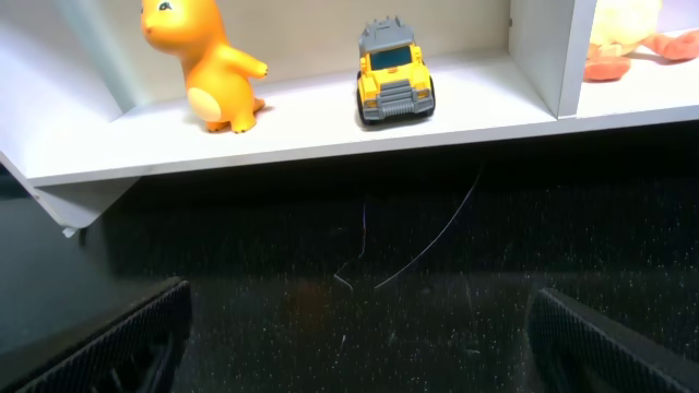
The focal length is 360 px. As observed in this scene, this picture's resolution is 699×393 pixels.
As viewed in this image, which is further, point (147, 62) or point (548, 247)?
point (147, 62)

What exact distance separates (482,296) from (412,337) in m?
0.061

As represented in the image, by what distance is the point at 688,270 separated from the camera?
0.238 metres

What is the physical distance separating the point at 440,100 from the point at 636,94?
14.5cm

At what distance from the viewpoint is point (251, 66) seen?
0.336 m

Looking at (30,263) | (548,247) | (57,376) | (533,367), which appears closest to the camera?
(57,376)

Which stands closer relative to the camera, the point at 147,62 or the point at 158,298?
the point at 158,298

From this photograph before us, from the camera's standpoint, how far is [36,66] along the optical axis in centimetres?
40.9

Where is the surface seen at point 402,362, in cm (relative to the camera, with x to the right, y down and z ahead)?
(3.9, 10.8, 22.9)

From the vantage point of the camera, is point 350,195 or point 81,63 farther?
point 81,63

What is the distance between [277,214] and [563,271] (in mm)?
271

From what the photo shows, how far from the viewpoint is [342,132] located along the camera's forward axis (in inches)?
12.39

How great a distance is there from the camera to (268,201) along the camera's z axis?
1.364 ft

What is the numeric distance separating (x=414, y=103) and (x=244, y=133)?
17.6cm

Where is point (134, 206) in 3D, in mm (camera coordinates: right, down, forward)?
(-281, 13, 478)

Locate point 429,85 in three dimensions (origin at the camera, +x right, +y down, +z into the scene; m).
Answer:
(0.069, -0.087, 0.276)

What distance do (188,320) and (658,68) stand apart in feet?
1.264

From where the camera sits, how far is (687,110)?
241 mm

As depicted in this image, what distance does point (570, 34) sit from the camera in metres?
0.223

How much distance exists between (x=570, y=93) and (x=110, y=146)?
464 mm

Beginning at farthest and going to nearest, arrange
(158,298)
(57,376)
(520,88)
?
(520,88)
(158,298)
(57,376)

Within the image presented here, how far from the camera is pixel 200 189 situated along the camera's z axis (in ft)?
1.556

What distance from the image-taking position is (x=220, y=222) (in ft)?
1.324
